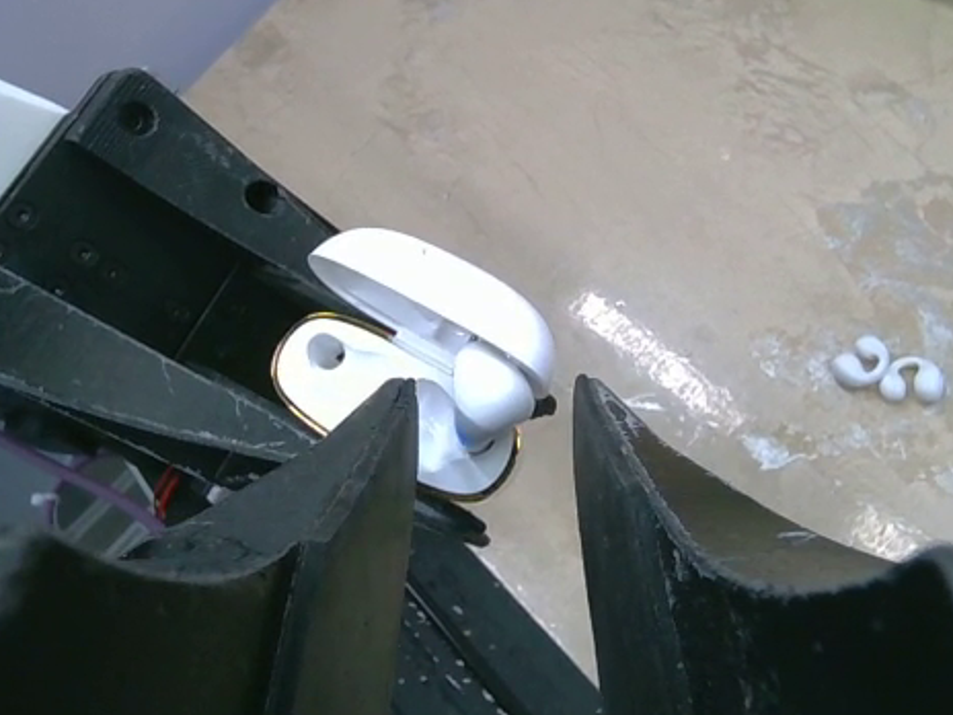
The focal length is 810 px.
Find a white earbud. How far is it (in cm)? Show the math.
Location: (493, 397)
Endpoints: (459, 351), (507, 430)
Size in pixels = √((507 − 459)² + (430 − 351)²) = 92 px
Real size ≈ 1.8 cm
Depth = focal length × real size ÷ size in pixels = 810 × 1.8 ÷ 92 = 15.8 cm
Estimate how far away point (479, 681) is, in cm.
40.0
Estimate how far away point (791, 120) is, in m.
0.47
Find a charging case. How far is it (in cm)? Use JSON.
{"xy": [430, 305], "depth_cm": 14.8}
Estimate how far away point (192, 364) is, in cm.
20.2
